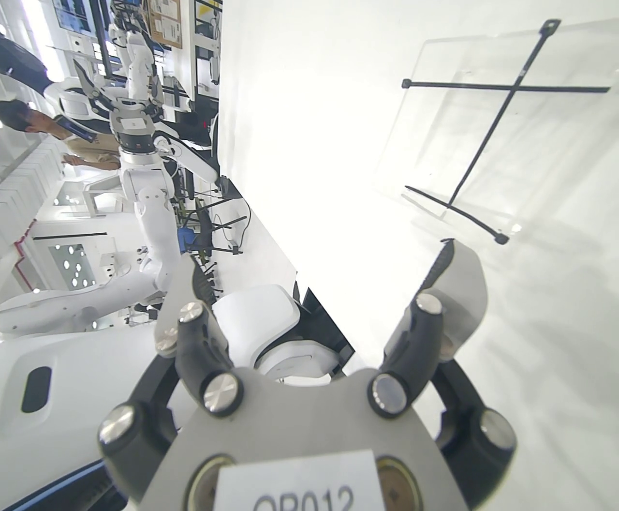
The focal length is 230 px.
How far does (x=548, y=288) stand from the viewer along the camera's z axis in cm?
12.8

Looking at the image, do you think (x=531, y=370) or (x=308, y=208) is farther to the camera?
(x=308, y=208)

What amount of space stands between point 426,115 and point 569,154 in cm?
9.2

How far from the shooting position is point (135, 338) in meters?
0.431

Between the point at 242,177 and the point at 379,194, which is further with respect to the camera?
the point at 242,177

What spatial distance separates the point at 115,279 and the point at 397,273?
73.8 centimetres

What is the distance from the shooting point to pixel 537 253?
13.1 centimetres

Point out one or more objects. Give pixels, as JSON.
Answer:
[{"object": "clear sheet", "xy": [435, 145]}]

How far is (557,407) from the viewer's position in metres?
0.129

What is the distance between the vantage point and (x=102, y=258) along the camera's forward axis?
4605 millimetres

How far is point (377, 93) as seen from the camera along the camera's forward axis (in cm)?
20.8

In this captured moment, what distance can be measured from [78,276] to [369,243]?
6.563 metres

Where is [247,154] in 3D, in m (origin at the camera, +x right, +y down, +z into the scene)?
(-0.150, -0.202, 0.489)

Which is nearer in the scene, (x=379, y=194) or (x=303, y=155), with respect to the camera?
(x=379, y=194)

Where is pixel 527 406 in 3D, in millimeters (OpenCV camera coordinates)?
(138, 106, 141)

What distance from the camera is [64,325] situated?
0.488 meters

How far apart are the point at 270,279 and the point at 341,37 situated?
84.75 inches

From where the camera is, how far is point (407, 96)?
0.605 ft
